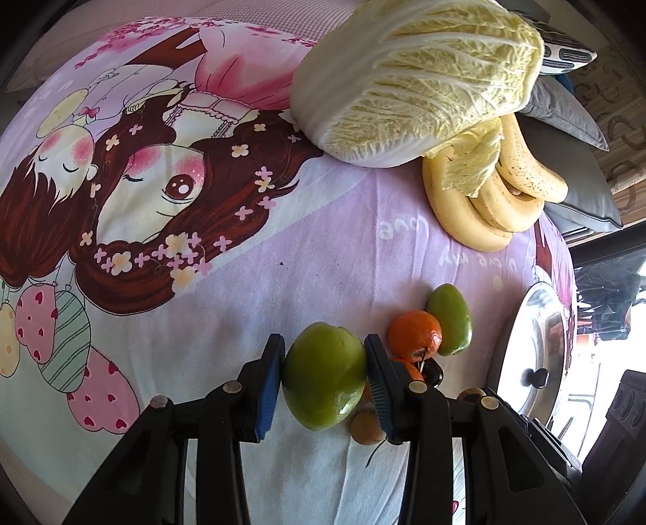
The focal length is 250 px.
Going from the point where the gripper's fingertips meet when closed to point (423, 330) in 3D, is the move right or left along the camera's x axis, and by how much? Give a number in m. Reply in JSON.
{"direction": "right", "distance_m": 0.066}

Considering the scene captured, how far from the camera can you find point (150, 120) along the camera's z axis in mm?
131

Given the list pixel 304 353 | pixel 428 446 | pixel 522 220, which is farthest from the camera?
pixel 522 220

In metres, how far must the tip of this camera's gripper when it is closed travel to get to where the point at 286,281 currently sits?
0.045

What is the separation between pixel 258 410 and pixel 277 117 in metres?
0.209

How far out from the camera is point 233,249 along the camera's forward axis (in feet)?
0.478

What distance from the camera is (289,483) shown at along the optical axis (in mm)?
127

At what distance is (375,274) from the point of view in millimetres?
172

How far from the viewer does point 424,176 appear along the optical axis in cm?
18.4

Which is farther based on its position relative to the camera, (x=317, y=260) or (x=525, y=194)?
(x=525, y=194)

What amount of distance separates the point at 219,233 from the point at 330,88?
0.111m

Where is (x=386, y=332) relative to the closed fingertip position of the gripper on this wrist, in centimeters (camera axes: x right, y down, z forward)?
(4.6, 0.4, 3.8)

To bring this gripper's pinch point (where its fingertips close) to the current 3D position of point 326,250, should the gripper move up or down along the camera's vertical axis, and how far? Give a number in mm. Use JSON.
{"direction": "up", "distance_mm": 53}

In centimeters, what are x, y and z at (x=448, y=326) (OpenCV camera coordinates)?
(9.3, 3.6, 16.3)

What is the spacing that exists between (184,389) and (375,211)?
18.1 centimetres

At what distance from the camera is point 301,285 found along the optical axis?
0.156 meters

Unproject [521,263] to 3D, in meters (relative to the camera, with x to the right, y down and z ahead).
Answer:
(0.272, -0.020, 0.256)

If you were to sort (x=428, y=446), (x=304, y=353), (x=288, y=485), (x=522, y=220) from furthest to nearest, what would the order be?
1. (x=522, y=220)
2. (x=288, y=485)
3. (x=304, y=353)
4. (x=428, y=446)

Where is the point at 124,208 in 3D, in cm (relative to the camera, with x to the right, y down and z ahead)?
(-13.6, -4.7, 12.5)

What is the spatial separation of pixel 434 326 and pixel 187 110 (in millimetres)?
247

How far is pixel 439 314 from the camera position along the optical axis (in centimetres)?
16.9

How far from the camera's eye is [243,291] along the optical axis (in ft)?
0.473

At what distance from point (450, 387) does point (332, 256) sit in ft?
0.508

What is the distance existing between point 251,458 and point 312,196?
7.24 inches

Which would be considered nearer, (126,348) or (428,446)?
(428,446)

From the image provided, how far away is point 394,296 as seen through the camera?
17.5cm

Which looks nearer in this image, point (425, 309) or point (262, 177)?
point (262, 177)
